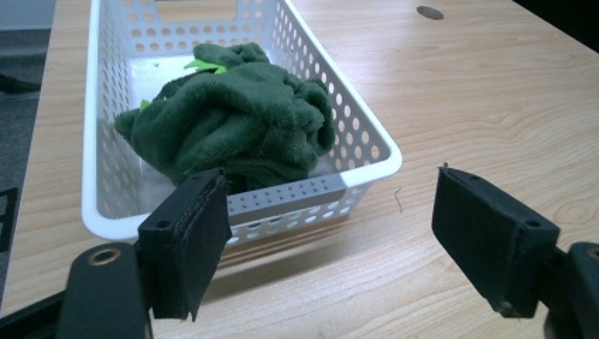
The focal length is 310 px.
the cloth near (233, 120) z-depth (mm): 176
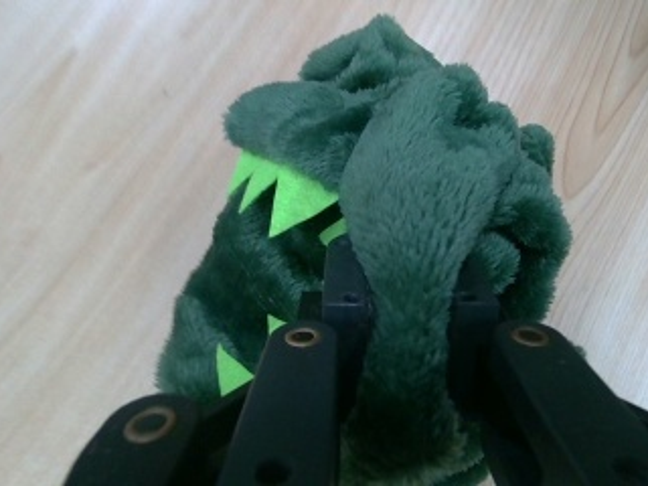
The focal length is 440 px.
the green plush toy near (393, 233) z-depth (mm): 77
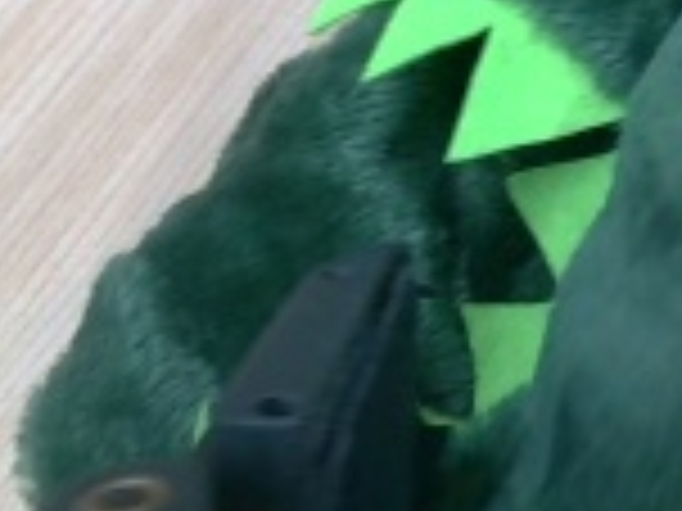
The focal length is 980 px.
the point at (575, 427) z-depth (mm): 74
